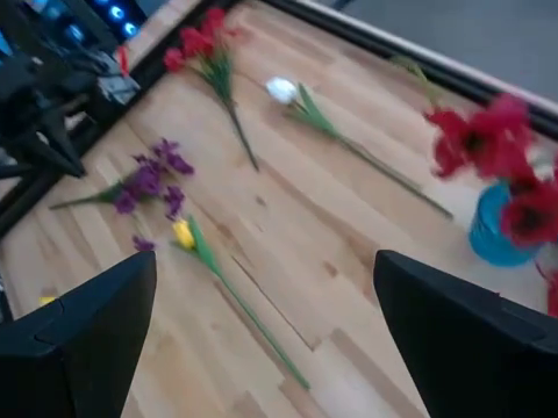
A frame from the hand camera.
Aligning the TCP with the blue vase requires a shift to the right.
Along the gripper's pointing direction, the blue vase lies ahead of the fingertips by 23.0 cm.
